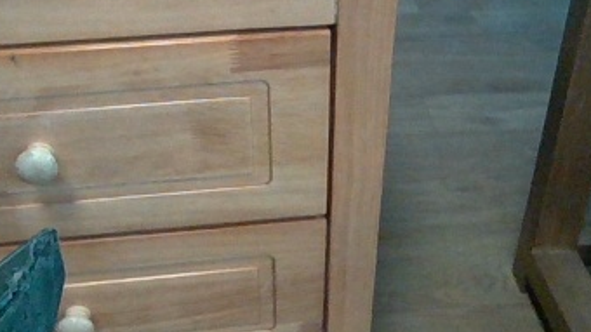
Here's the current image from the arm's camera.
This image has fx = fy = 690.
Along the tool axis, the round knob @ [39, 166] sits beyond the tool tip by 264 mm.
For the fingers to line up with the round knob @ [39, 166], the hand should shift 156 mm left.
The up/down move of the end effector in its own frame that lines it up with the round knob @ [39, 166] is 180 mm down.
